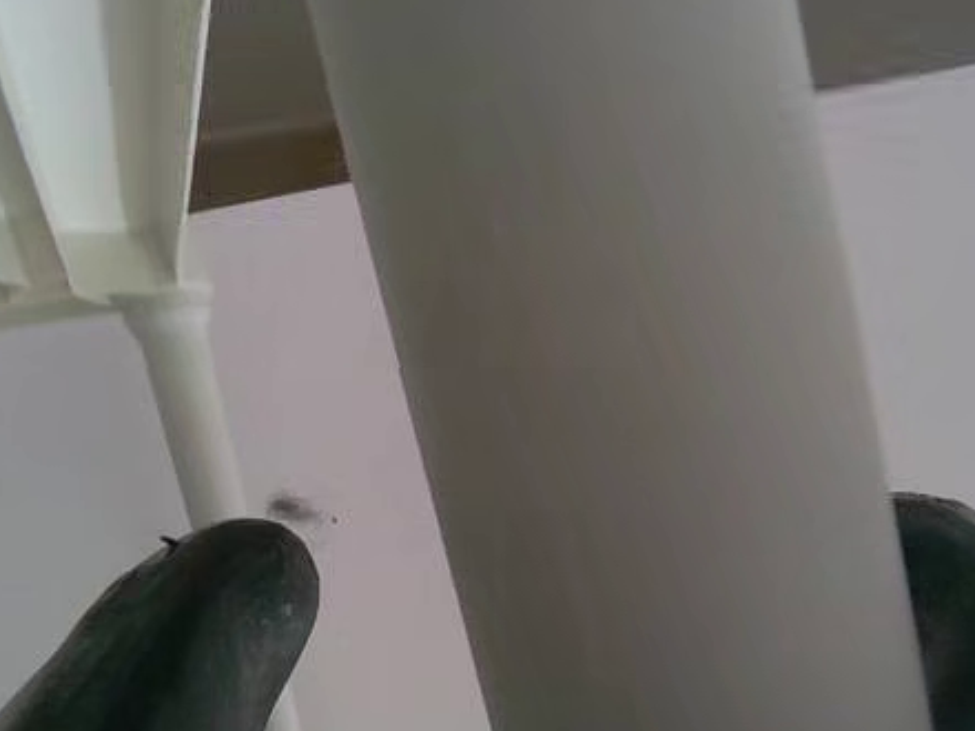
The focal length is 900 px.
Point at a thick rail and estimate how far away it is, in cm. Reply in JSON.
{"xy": [606, 384], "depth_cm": 6.1}
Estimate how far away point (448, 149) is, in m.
0.063
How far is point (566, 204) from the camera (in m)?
0.060
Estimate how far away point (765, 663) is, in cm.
6.2
